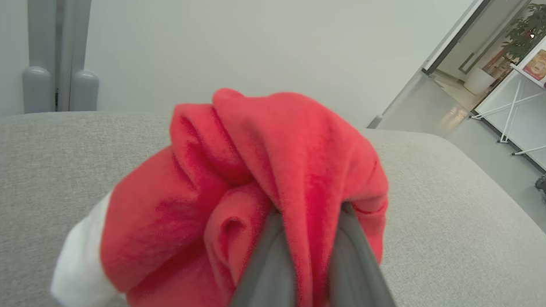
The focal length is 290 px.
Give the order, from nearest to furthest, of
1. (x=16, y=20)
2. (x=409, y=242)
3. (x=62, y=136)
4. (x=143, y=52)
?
1. (x=62, y=136)
2. (x=409, y=242)
3. (x=16, y=20)
4. (x=143, y=52)

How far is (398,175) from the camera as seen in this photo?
0.475m

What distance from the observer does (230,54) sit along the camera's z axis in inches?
25.91

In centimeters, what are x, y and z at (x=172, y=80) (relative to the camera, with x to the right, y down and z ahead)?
(-21.6, -16.0, 65.1)

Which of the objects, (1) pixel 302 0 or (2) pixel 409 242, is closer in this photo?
(2) pixel 409 242

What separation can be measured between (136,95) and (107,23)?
6.13 inches

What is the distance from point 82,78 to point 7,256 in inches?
17.69

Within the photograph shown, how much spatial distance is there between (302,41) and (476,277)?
60.5 cm

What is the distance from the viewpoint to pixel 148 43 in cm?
57.7

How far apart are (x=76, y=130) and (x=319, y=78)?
0.637 meters

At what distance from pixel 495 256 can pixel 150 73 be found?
0.728 m

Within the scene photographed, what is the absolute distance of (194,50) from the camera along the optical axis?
0.620 metres

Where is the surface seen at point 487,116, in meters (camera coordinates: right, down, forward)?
(2.549, -0.452, 3.121)

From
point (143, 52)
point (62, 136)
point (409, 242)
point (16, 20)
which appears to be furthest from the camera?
point (143, 52)

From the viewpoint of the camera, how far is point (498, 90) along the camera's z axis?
2991 mm

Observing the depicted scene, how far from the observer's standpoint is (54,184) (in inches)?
10.03

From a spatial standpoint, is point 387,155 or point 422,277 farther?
point 387,155

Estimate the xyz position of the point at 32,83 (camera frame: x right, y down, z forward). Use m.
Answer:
(-0.428, -0.125, 0.543)

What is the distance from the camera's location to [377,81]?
3.044 feet

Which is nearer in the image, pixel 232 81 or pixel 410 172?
pixel 410 172

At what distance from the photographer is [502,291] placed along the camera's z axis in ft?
1.163

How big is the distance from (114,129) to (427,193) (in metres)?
0.474

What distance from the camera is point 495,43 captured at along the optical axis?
347.2 centimetres
